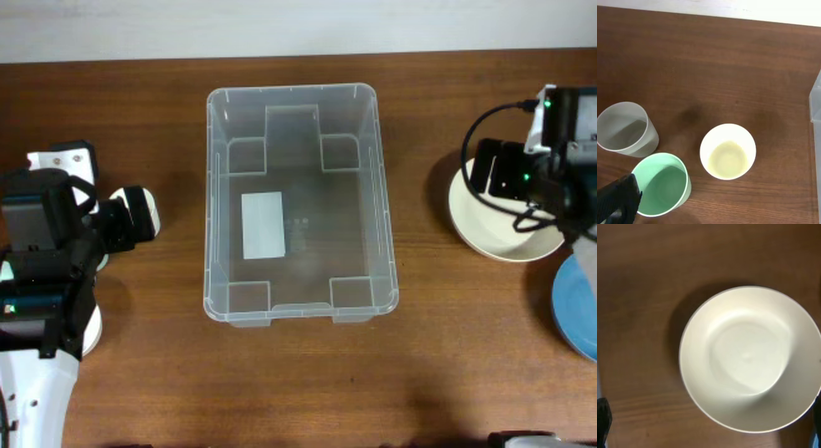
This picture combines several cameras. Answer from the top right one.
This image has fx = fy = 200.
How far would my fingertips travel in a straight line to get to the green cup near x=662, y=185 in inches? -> The green cup near x=662, y=185 is 11.0 inches away.
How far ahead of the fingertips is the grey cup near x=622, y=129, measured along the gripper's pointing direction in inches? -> 8.9 inches more.
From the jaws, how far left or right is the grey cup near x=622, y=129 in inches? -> 7.8 inches to the left.
